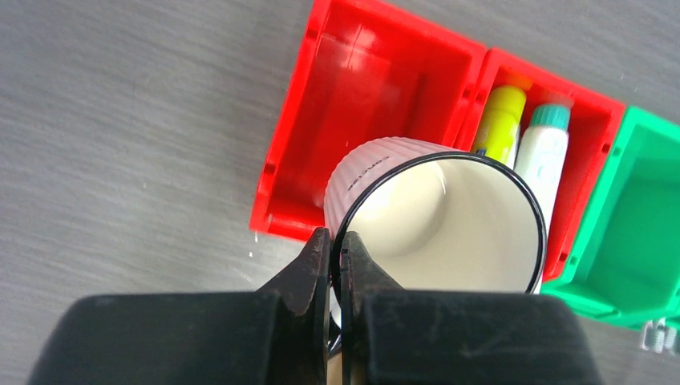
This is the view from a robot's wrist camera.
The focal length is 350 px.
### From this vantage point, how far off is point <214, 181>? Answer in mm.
Approximately 295 millimetres.

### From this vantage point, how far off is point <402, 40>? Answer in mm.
Approximately 246 millimetres.

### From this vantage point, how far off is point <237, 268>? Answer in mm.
Approximately 310 millimetres.

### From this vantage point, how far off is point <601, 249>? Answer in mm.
Approximately 353 millimetres.

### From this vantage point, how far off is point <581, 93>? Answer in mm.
Approximately 249 millimetres.

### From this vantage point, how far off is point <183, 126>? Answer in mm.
Approximately 284 millimetres.

